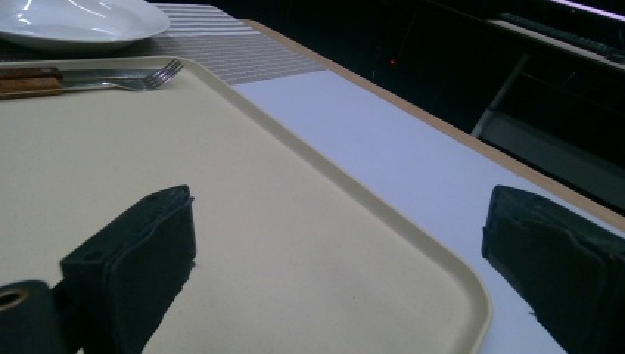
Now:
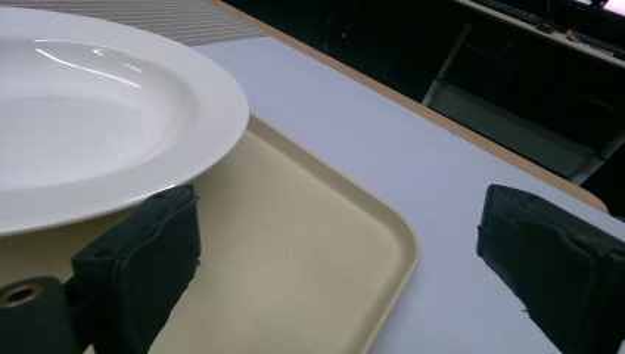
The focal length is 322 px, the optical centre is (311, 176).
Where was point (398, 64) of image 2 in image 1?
[448, 92]
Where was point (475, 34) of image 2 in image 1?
[533, 63]
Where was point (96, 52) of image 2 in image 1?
moved
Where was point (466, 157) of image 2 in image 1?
hidden
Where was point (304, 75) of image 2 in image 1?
[359, 111]
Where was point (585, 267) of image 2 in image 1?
on the gripper
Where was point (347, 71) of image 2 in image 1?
[400, 105]
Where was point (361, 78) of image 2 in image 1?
[415, 113]
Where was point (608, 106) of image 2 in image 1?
out of view
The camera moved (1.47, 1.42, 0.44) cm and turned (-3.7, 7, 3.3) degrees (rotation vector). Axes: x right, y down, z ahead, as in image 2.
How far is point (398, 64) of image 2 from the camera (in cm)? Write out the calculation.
In image 1: (448, 92)
Lens distortion: small
Corrected for the turn = (448, 92) rotated by (3.7, -7, -3.3) degrees = (400, 67)
Disparity in y = 67 - 64 = 3 px, too small to triangulate
Estimated depth ~ 162.8 cm
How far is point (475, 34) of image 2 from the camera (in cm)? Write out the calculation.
In image 1: (533, 63)
Lens distortion: small
Corrected for the turn = (533, 63) rotated by (3.7, -7, -3.3) degrees = (477, 37)
Disparity in y = 37 - 34 = 3 px, too small to triangulate
Estimated depth ~ 142.3 cm
